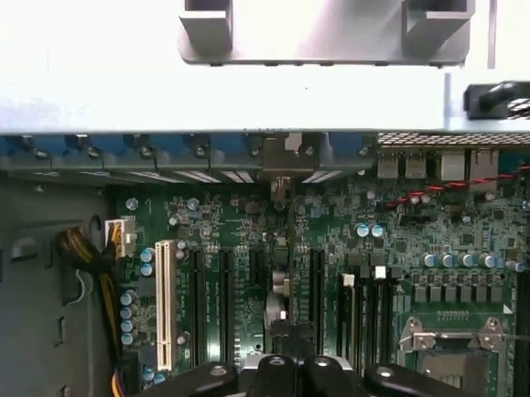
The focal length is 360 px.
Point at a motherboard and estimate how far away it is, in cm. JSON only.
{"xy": [406, 283], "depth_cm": 24.6}
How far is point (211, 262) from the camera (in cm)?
24.6
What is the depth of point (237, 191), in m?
0.244
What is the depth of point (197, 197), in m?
0.244
